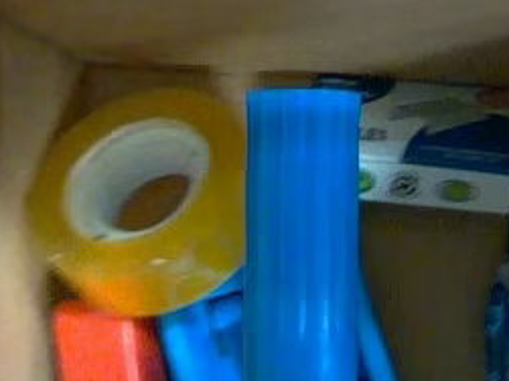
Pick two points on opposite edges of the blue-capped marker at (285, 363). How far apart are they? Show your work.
Actual span ≈ 1.5 cm
Opposite edges: (243, 363), (355, 364)
Apparent span = √((355 − 243)² + (364 − 363)²) = 112 px
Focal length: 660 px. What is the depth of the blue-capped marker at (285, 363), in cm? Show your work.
Depth = focal length × actual span ÷ apparent span = 660 × 1.5 ÷ 112 = 8.8 cm
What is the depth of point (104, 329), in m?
0.16
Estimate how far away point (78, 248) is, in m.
0.15
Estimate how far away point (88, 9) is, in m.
0.13
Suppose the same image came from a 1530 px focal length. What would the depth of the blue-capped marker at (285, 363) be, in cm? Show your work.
Depth = focal length × actual span ÷ apparent span = 1530 × 1.5 ÷ 112 = 20.5 cm
